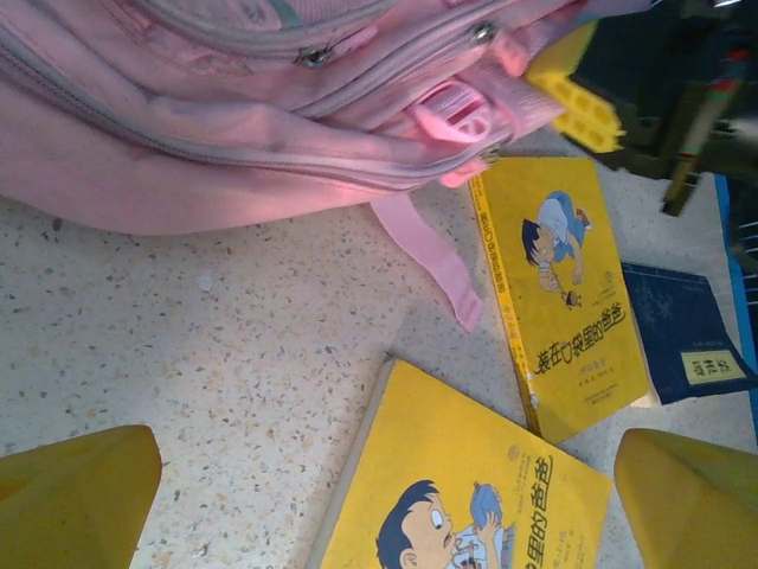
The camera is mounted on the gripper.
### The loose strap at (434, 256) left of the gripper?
no

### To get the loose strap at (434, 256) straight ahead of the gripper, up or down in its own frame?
down

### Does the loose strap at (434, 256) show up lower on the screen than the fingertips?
no

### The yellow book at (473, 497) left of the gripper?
no

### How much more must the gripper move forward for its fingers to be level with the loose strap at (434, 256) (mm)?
approx. 198mm

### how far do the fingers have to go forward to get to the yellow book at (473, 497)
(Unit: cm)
approx. 11.6cm

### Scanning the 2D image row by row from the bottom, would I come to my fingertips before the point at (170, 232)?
yes

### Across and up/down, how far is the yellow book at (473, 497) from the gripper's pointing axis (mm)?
right by 52mm, down by 161mm

